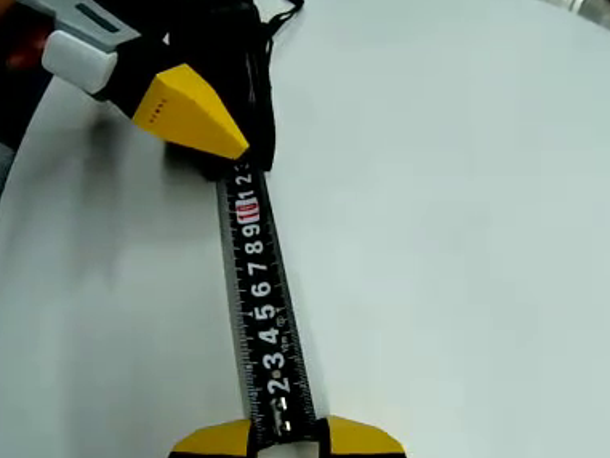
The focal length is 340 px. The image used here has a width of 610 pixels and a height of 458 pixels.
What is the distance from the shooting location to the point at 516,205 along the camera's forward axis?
16.1cm

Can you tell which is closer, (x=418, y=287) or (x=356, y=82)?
(x=418, y=287)

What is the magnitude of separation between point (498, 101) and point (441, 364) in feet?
0.602

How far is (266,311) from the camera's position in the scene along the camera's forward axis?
12.2cm

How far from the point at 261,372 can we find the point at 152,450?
65mm

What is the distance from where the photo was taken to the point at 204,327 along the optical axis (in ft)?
0.446

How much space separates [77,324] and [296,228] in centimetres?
12.0

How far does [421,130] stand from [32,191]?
0.255m

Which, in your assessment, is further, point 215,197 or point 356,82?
point 356,82

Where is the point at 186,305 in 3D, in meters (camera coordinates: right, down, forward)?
(-0.052, 0.033, 0.141)

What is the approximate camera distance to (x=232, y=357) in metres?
0.130

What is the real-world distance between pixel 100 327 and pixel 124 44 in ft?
0.422

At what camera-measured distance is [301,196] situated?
16.5 centimetres

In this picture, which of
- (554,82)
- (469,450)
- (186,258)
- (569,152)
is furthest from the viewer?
(554,82)

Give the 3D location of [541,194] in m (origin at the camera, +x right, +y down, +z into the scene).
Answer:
(0.140, -0.022, 0.165)

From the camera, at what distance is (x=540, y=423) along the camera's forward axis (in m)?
0.109

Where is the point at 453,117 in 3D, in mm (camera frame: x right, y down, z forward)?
(94, -71, 191)

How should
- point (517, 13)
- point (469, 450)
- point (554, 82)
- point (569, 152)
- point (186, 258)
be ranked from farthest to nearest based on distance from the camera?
point (517, 13) → point (554, 82) → point (569, 152) → point (186, 258) → point (469, 450)

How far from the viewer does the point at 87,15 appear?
10.5 centimetres

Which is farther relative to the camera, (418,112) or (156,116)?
(418,112)

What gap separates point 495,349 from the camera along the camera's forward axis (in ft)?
0.419

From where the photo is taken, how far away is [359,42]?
229 millimetres

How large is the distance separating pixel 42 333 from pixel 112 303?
50 millimetres
